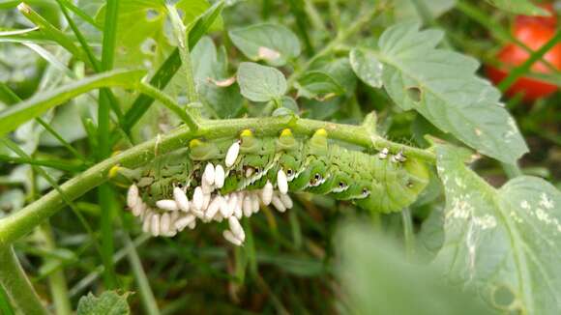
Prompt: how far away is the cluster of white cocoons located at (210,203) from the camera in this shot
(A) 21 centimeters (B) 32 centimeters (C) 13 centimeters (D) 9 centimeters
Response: A

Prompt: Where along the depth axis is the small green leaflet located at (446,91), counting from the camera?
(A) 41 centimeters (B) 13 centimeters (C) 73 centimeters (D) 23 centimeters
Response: D

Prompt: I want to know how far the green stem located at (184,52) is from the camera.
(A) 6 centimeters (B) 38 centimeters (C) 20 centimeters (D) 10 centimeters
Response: C

